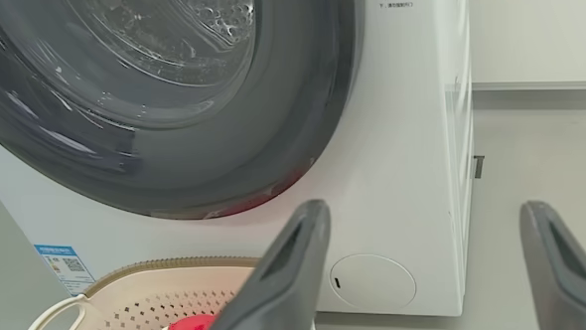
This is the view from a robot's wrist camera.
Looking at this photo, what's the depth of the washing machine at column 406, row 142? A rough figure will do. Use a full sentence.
The camera is separated from the washing machine at column 406, row 142 by 0.45 m.
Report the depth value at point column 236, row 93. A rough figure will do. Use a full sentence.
From the viewpoint of this photo, point column 236, row 93 is 0.47 m away.
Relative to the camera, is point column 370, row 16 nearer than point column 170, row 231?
Yep
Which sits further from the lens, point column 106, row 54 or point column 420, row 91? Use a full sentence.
In this photo, of point column 420, row 91 and point column 106, row 54, the more distant one is point column 106, row 54.
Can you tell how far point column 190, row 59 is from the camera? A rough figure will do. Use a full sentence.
From where the picture was taken, point column 190, row 59 is about 0.52 m away.
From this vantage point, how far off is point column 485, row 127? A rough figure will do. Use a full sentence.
From where the picture was taken, point column 485, row 127 is about 1.00 m away.
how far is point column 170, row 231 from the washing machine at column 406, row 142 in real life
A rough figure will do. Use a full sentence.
Between the washing machine at column 406, row 142 and point column 170, row 231, the distance is 0.32 m.
